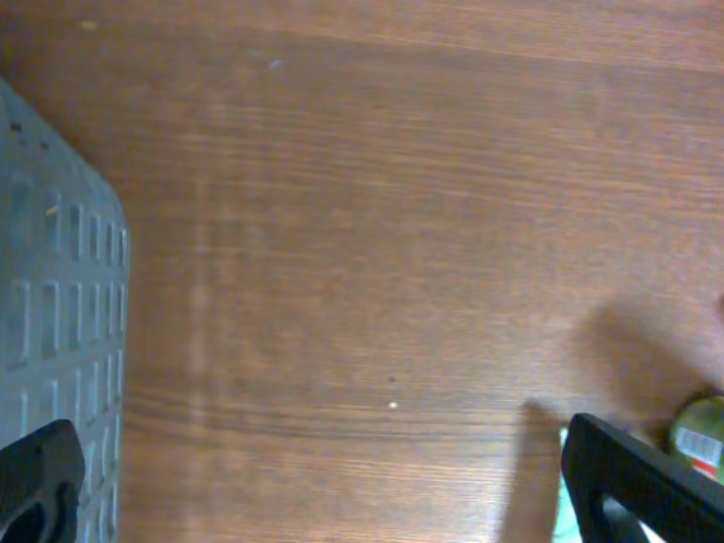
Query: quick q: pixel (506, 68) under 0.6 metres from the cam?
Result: Yes
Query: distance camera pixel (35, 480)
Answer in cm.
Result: Close to 7.7 centimetres.
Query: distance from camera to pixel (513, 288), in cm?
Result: Maybe 33.9 centimetres.
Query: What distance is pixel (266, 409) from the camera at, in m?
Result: Roughly 0.317 metres.
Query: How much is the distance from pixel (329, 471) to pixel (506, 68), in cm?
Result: I get 29.9 centimetres.
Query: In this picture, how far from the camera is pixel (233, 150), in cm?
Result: Estimated at 32.4 centimetres.
